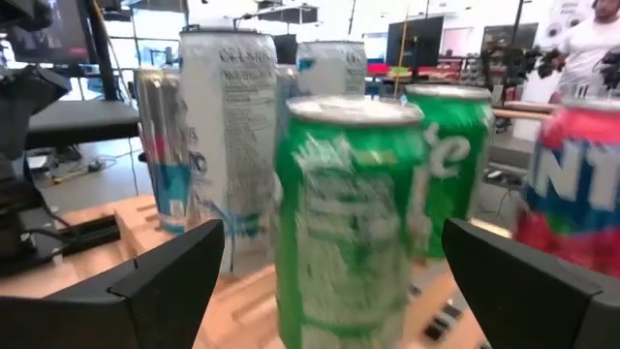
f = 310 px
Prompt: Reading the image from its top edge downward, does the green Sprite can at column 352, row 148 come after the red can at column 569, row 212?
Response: no

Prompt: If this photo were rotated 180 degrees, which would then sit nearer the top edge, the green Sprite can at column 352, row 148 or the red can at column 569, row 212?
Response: the red can

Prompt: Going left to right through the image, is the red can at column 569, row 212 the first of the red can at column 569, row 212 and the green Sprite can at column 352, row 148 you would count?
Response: no

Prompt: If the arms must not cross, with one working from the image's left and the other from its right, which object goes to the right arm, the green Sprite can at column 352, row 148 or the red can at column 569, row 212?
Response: the red can

